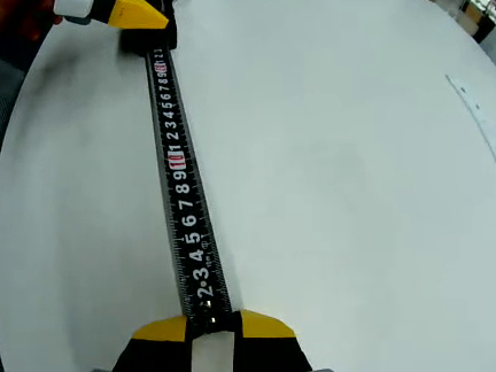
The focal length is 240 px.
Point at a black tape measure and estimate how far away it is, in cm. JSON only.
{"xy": [202, 286], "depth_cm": 11.2}
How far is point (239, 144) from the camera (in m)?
0.16
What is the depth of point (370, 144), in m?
0.16
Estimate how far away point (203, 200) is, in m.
0.13
